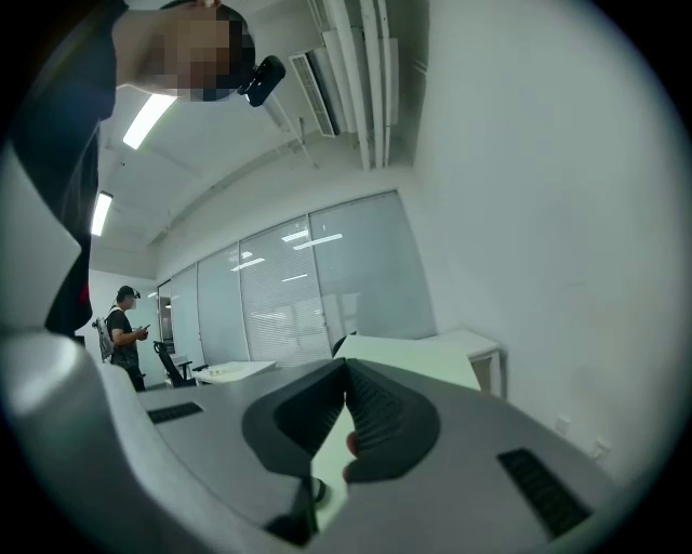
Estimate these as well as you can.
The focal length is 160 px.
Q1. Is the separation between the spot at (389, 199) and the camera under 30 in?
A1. No.

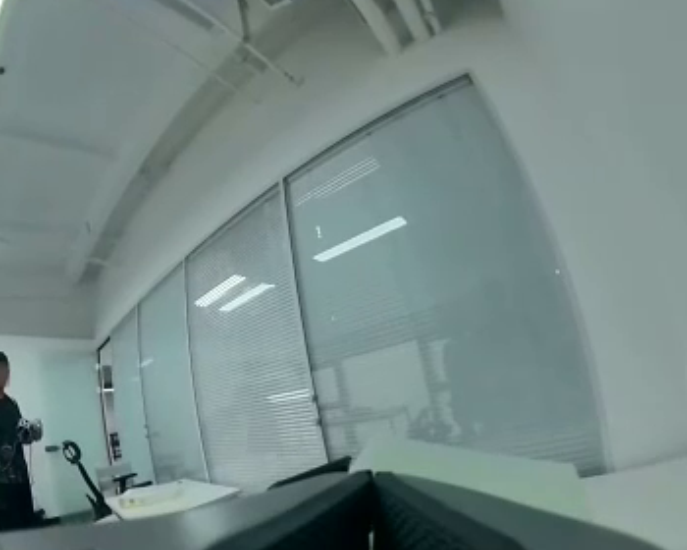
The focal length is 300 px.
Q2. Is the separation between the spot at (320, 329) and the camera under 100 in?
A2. Yes.

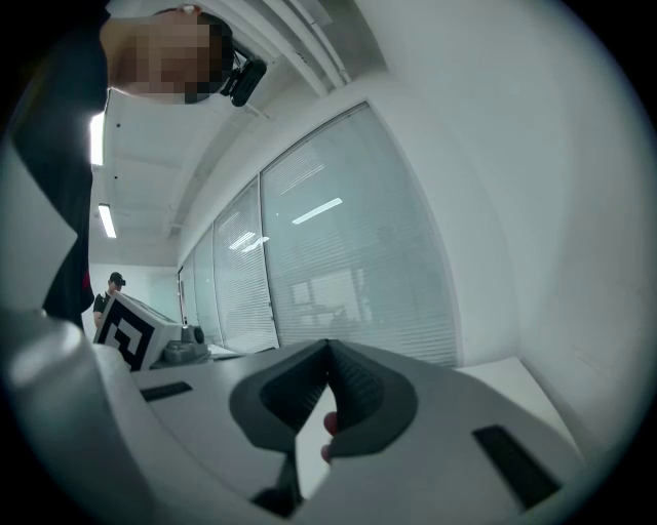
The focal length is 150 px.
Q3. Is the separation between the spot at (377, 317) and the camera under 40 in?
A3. Yes.

